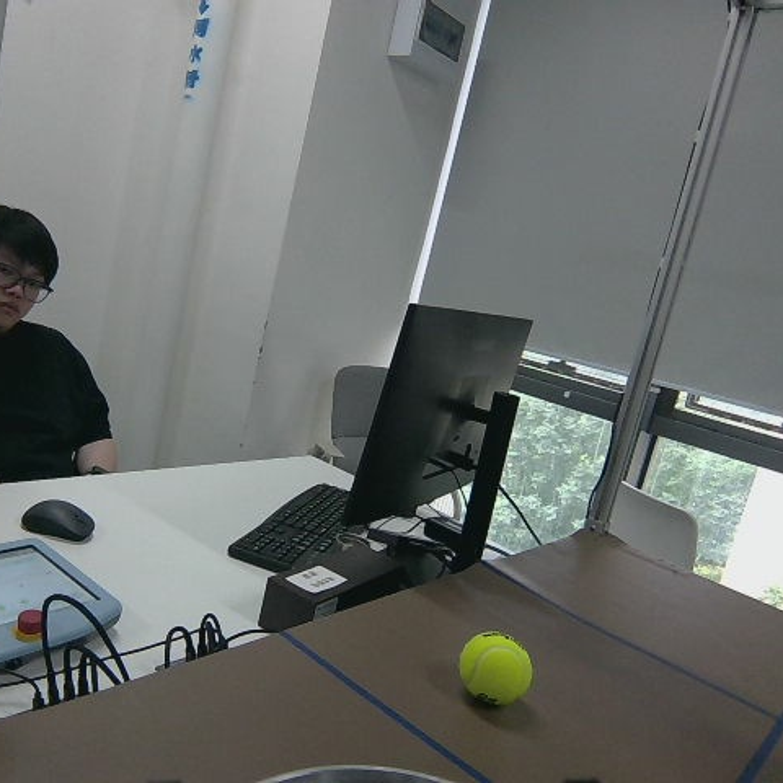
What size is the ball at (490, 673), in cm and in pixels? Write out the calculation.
Actual size ≈ 6.6 cm
Edge pixels: (471, 693), (519, 644)
Apparent size = sqrt((519 - 471)^2 + (693 - 644)^2) = 69 px
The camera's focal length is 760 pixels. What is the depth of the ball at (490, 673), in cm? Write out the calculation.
Depth = focal length * actual size / apparent size = 760 * 6.6 / 69 = 72.7 cm
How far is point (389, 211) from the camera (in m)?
2.65
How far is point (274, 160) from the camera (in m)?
2.29
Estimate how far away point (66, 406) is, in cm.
167.5
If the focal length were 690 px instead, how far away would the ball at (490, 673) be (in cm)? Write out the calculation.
Depth = focal length * actual size / apparent size = 690 * 6.6 / 69 = 66.0 cm
